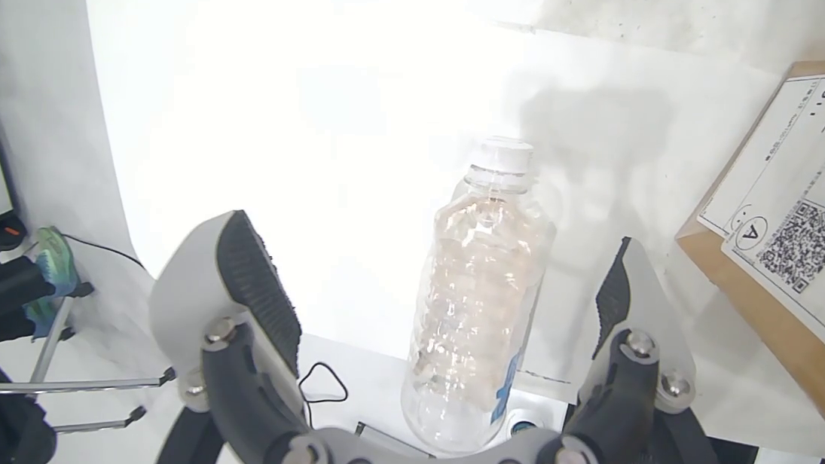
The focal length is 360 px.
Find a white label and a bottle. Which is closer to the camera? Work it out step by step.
White label: at (824, 207), depth ≈ 11.0 cm
Bottle: at (493, 235), depth ≈ 18.1 cm
Comparison: 11.0 < 18.1
Closer to the camera: white label
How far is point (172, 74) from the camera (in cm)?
23.8
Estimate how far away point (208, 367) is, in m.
0.07
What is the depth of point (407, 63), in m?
0.20
